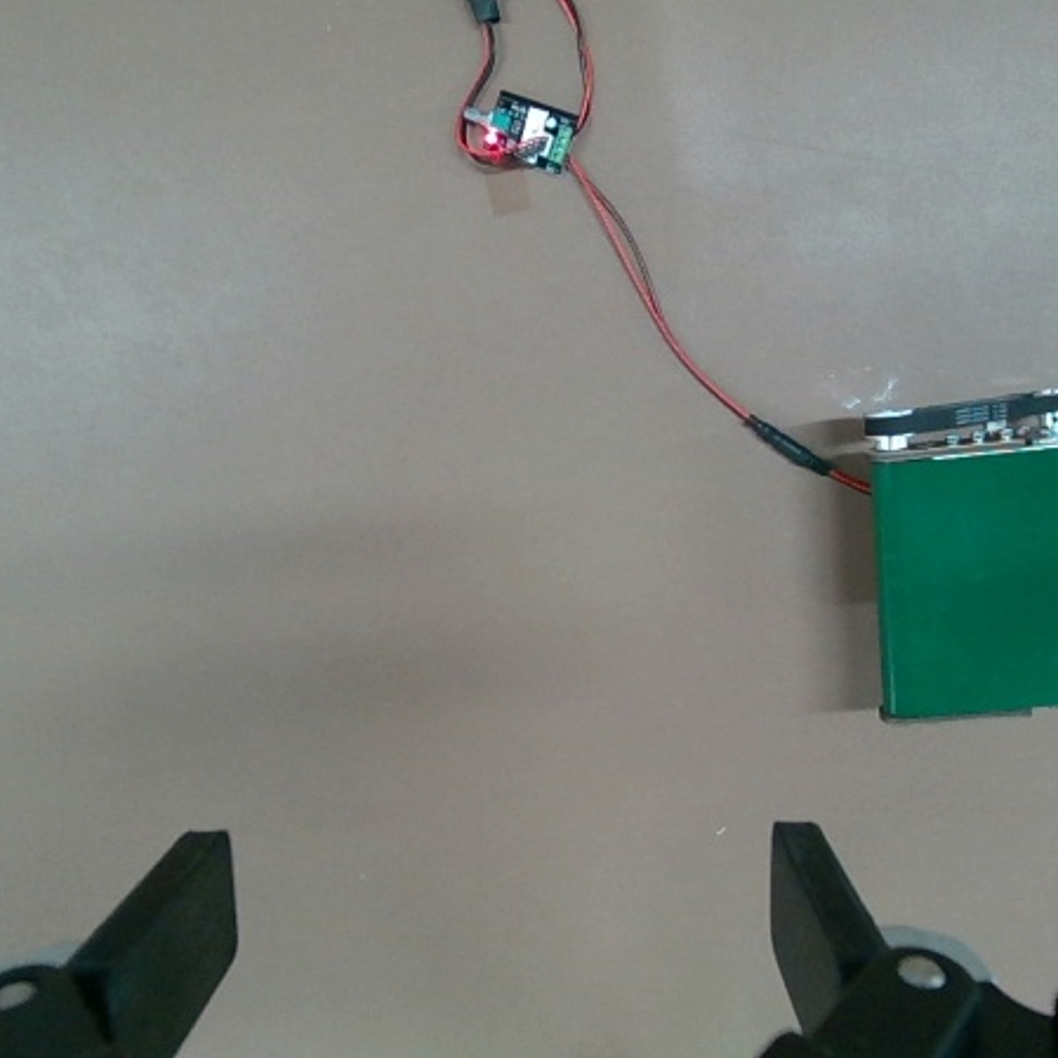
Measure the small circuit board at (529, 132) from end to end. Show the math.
Actual size ≈ 4.9 cm
Edges: (488, 119), (568, 145)
Size in the image = √((568 − 488)² + (145 − 119)²) = 84 px
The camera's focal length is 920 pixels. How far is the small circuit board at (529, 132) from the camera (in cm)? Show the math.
Distance = focal length × actual size / size in the image = 920 × 4.9 / 84 = 53.7 cm
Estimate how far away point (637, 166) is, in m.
0.541
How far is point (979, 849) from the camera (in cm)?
60.4
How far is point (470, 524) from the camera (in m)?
0.585
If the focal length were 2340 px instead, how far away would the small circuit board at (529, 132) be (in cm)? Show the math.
Distance = focal length × actual size / size in the image = 2340 × 4.9 / 84 = 136.5 cm
